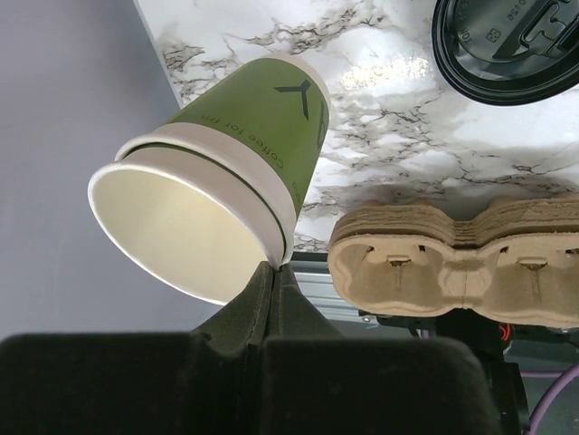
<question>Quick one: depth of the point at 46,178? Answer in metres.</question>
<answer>0.248 m.</answer>
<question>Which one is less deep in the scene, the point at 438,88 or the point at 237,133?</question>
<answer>The point at 237,133.</answer>
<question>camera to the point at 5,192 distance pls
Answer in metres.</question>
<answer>0.226 m.</answer>
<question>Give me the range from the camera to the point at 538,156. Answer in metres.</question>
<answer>0.265 m.</answer>
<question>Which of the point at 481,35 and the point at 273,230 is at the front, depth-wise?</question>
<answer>The point at 273,230.</answer>
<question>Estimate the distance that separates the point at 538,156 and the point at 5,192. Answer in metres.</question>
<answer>0.374 m.</answer>
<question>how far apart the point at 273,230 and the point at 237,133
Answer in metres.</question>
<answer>0.040 m.</answer>
